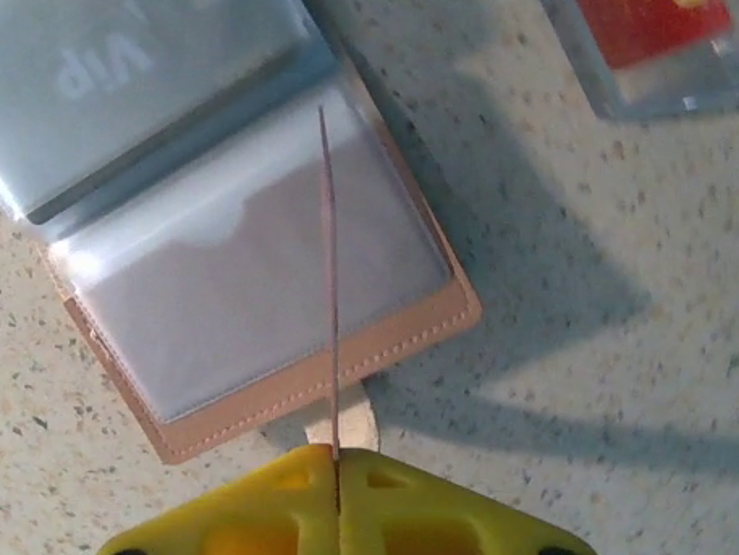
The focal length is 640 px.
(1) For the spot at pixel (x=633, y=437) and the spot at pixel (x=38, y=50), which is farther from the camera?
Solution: the spot at pixel (x=633, y=437)
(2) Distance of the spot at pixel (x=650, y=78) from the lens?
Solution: roughly 15.4 centimeters
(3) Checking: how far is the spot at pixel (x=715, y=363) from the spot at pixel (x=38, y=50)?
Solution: roughly 20.1 centimeters
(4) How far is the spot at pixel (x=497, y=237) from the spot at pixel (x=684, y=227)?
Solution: roughly 5.0 centimeters
